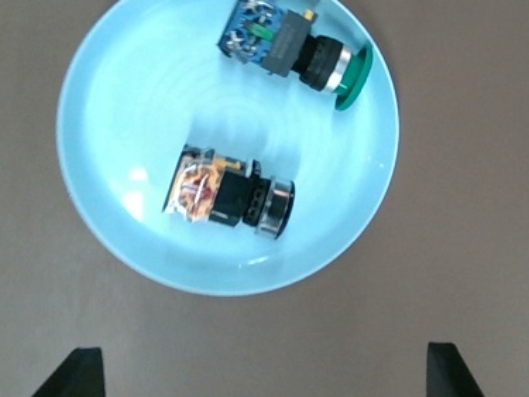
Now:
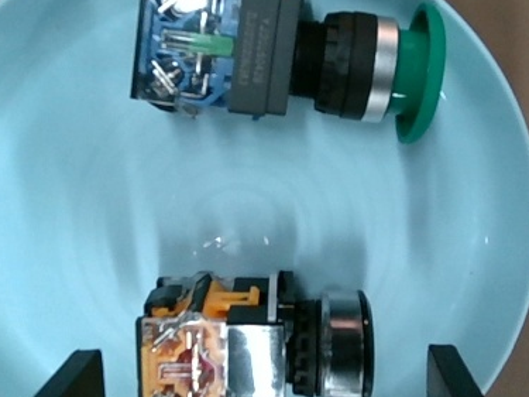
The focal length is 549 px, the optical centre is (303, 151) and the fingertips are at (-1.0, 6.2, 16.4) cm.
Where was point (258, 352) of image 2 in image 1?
[235, 191]
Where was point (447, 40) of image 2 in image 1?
[372, 66]
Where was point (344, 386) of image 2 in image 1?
[271, 223]
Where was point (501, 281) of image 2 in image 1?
[362, 203]
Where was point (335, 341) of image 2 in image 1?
[273, 200]
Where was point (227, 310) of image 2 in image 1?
[224, 167]
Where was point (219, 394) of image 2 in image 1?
[207, 207]
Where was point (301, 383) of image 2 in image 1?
[250, 213]
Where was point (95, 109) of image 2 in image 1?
[180, 44]
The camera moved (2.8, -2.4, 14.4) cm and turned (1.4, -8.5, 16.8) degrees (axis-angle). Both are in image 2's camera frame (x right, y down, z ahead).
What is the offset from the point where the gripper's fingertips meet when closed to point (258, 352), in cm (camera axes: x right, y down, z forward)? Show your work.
Same point in image 1: (235, 191)
Lens distortion: small
Corrected for the turn = (235, 191) rotated by (-1.4, 8.5, -16.8) degrees = (332, 210)
Shift in y = 210 − 352 = -142 px
Pixels from centre = 210 − 151 = 59 px
Depth = (focal length × move down − pixels from centre × move ahead) / shift = (549 × (-2.4) − 59 × 14.4) / (-142) = (-1317.6 − 849.6) / (-142) = -2167.2 / (-142) = 15.3 cm
Right of the camera = (x − centre x) × depth / focal length = (258 − 303) × 15.3 / 549 = -1.3 cm
Down from the camera = (y − centre y) × depth / focal length = (352 − 151) × 15.3 / 549 = 5.6 cm
Offset = (right, down, depth) − fingertips = (-1.3, 5.6, 15.3) − (-1.0, 6.2, 16.4) = (-0.3, -0.6, -1.1) cm
Between the fingers? yes
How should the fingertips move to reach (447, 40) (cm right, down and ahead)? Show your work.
Same point in image 1: (372, 66)
Lens distortion: small, but the shift is too small to rely on once the turn is undone
Estimated depth ≈ 15.5 cm
Right of the camera = (x − centre x) × depth / focal length = (447 − 303) × 15.5 / 549 = 4.1 cm
Down from the camera = (y − centre y) × depth / focal length = (40 − 151) × 15.5 / 549 = -3.1 cm
Offset = (right, down, depth) − fingertips = (4.1, -3.1, 15.5) − (-1.0, 6.2, 16.4) = (5.1, -9.3, -0.9) cm
Between the fingers? no
